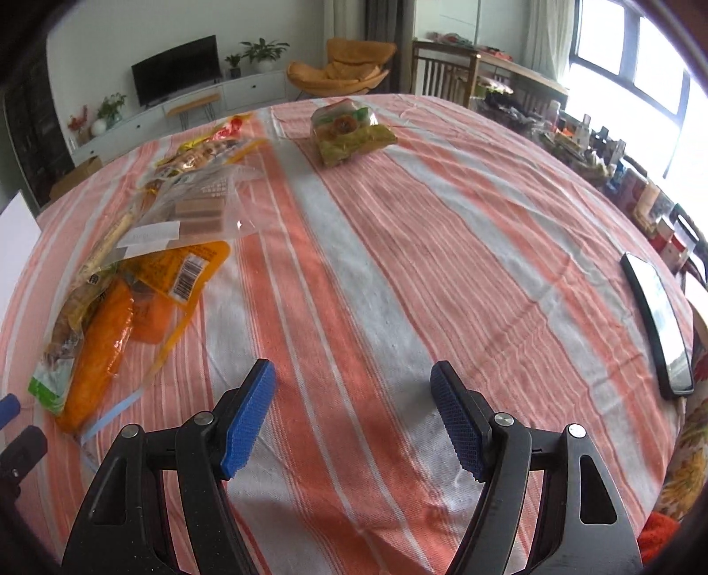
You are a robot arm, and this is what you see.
So which is further, the lone green-and-yellow bag near x=350, y=137 or point x=447, y=326?
The lone green-and-yellow bag near x=350, y=137.
Does point x=299, y=93 fall at a range of less than 300 centimeters from the camera?
Yes.
How far off is point x=436, y=482 from whoever took this picture?
9.1 centimeters.
Estimate, in the real 3D scene, the distance from point x=138, y=167 to the lone green-and-yellow bag near x=350, y=137.
35.4 centimeters.
